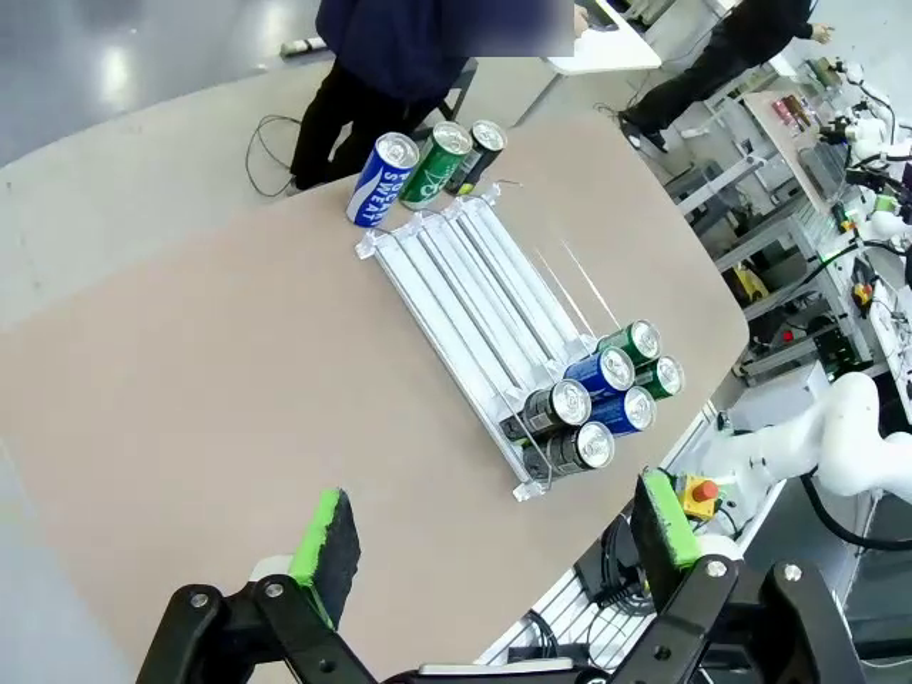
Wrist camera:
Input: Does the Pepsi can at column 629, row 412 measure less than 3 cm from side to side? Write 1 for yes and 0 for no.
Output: 0
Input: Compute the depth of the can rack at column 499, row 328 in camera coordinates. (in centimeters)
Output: I'd say 68.3 cm.
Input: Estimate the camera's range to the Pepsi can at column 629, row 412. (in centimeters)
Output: About 55.6 cm.
